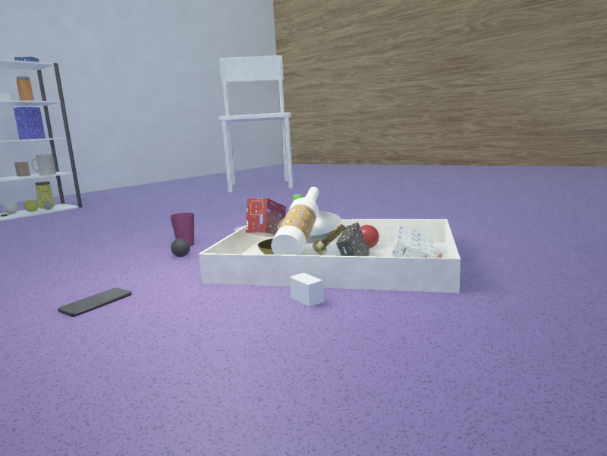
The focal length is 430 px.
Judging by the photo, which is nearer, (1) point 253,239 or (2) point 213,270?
(2) point 213,270

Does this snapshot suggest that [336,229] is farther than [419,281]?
Yes

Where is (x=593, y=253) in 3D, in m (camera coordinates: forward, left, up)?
(1.123, -0.755, -0.066)

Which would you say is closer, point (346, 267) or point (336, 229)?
point (346, 267)

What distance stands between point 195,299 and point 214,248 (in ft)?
0.613

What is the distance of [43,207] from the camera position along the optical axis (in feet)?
7.831

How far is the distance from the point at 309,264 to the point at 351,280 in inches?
3.96

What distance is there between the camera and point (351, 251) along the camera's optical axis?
3.368 ft

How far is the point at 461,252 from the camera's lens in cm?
119.2

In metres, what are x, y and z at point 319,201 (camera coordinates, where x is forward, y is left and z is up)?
(2.150, -0.081, 0.130)

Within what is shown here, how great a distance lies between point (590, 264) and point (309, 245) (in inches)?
29.11

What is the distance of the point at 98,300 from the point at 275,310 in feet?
1.350

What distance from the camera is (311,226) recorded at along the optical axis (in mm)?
1088

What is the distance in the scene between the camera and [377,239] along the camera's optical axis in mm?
1250

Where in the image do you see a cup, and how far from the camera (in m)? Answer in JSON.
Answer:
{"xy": [183, 226], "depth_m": 1.391}

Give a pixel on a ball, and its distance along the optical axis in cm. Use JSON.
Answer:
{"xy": [180, 247], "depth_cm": 127.5}

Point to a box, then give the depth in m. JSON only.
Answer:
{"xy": [353, 242], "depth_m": 1.049}

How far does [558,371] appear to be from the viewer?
615 mm

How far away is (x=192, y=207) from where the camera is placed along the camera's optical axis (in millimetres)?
2205

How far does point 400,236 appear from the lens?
1.109 meters
